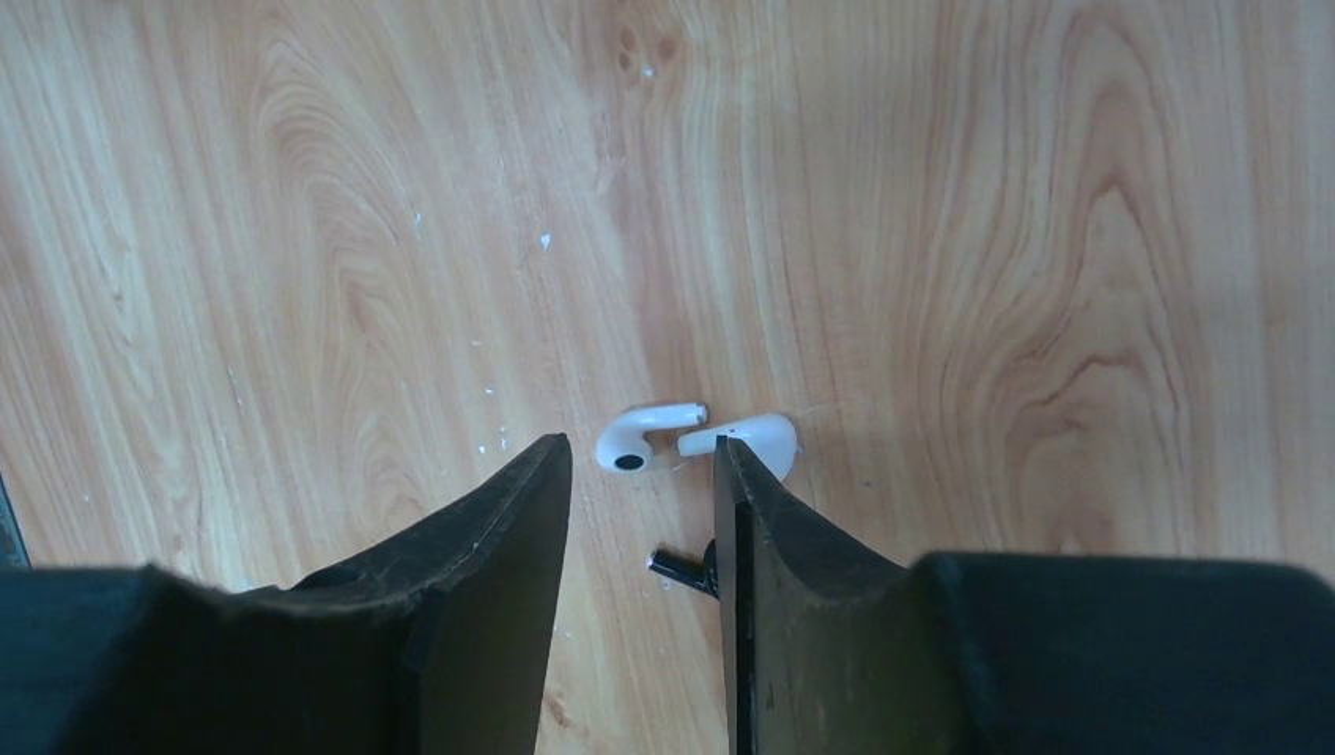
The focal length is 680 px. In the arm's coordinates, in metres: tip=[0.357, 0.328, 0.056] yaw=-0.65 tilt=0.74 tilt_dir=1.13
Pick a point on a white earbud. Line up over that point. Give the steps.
White earbud: at (624, 452)
Where the gripper would land: (664, 420)
Gap right in the picture ≈ -0.012 m
Gap up in the picture ≈ -0.009 m
Picture right, in the arm's axes = (cos(yaw), sin(yaw)) = (cos(-0.65), sin(-0.65)) = (0.796, -0.605)
Picture up, in the arm's axes = (-sin(yaw), cos(yaw)) = (0.605, 0.796)
Move = gap right × picture right + gap up × picture up = -0.012 × (0.796, -0.605) + (-0.009) × (0.605, 0.796) = (-0.015, 0.000) m
Target = tip + move = (0.357, 0.328) + (-0.015, 0.000) = (0.342, 0.328) m
Distance to move = √((-0.015)² + 0.000²) = 0.015 m
Lined up before the move (within 0.02 m)? 0.015 < 0.02, so yes
